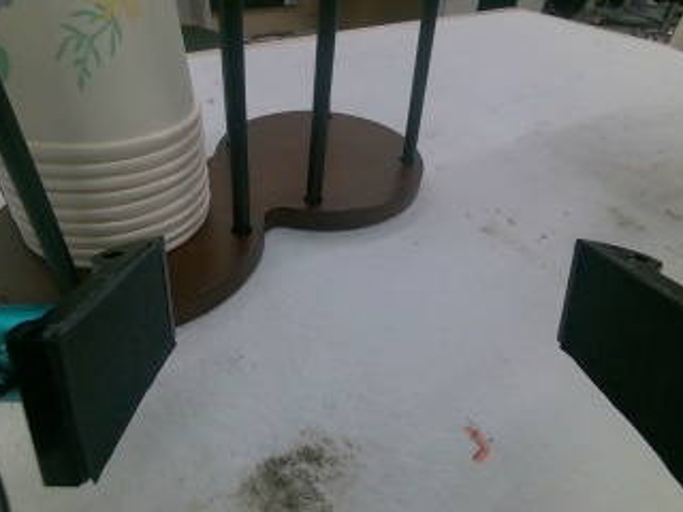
The spot at (201, 365) sits 5.8 inches from the camera.
The vector from the spot at (62, 457) to the spot at (515, 152) has a length of 11.0 inches.
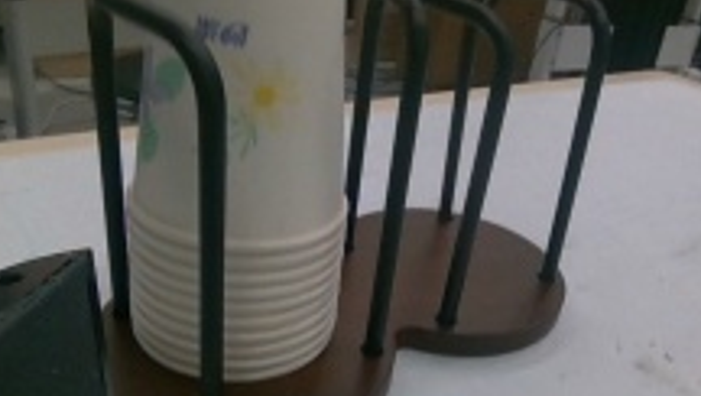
The spot at (144, 180) sits 8.4 inches from the camera.
The vector from the spot at (144, 180) to the spot at (543, 76) has a length of 90.4 inches.
